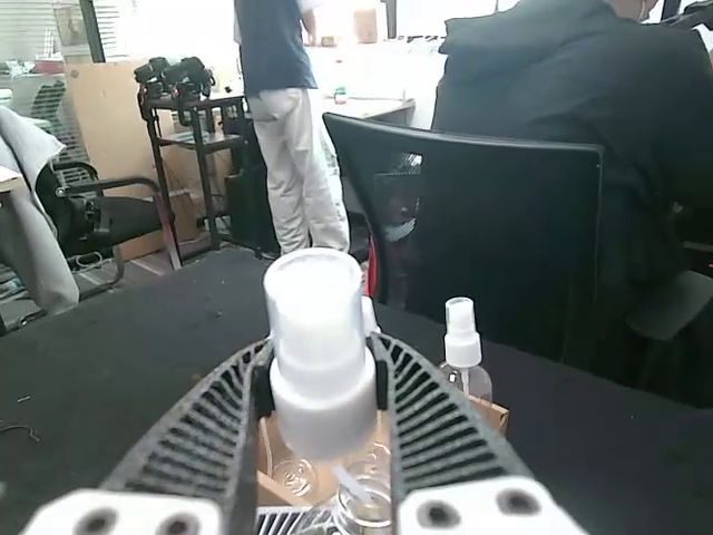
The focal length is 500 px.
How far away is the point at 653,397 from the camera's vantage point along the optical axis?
416 millimetres

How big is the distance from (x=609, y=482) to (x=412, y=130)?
45.9cm

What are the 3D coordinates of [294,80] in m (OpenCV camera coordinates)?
(-0.169, -0.555, 1.547)

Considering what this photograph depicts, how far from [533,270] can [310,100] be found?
1133mm

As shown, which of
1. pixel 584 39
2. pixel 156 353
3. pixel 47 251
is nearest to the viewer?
pixel 156 353

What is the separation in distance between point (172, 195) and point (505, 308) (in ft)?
6.208

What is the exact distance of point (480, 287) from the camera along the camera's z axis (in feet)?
2.279

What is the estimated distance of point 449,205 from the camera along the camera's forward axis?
66.0cm

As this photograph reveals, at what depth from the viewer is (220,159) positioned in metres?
2.146

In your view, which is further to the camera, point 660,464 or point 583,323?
point 583,323

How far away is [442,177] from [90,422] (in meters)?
0.471

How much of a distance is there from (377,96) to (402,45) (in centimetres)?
23.9

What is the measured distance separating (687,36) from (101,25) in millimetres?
2525

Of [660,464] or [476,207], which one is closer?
[660,464]

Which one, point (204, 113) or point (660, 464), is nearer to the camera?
point (660, 464)

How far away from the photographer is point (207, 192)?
1.959 meters

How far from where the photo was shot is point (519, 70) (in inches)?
25.32

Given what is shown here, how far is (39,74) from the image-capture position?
2297 millimetres

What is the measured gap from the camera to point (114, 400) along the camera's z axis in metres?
0.450

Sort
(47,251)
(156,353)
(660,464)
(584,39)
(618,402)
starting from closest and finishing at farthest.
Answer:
1. (660,464)
2. (618,402)
3. (156,353)
4. (584,39)
5. (47,251)

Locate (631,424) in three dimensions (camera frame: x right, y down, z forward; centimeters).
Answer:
(21.8, 12.5, 39.2)

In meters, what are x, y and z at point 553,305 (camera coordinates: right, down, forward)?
(0.257, 0.056, 0.640)

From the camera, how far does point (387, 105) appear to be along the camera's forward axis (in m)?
2.112
